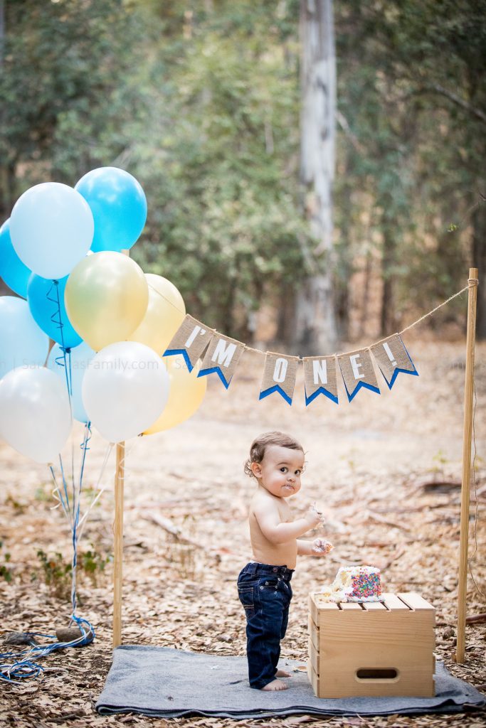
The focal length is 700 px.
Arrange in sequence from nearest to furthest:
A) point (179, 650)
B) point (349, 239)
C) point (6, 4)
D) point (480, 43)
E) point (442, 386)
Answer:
point (179, 650) → point (480, 43) → point (442, 386) → point (6, 4) → point (349, 239)

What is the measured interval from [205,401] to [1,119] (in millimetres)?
7337

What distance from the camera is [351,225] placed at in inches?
758

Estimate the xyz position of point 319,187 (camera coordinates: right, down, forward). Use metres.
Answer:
(1.57, -3.62, 14.30)

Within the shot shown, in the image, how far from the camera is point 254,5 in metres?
18.1

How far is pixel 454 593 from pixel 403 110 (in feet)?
52.3

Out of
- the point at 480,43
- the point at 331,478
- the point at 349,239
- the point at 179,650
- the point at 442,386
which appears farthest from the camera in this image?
the point at 349,239

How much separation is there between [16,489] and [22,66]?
32.3 ft

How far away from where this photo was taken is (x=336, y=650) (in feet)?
10.7

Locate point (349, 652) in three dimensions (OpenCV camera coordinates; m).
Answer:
(0.50, 1.36, 3.28)

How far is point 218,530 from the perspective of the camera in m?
6.46

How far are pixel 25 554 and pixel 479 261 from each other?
52.9 ft

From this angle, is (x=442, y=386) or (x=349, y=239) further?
(x=349, y=239)

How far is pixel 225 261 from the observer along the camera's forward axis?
46.9 ft

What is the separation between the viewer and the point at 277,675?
3.57 meters

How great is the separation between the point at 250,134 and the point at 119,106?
3134 mm

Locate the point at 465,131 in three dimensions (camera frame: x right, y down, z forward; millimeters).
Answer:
(4911, -5123, 15398)

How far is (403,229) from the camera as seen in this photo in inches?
709

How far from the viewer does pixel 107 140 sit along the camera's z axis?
13773 mm

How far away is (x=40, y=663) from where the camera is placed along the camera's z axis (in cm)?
379

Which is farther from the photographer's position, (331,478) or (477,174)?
(477,174)

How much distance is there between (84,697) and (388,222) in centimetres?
1618

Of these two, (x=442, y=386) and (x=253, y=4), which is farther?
(x=253, y=4)
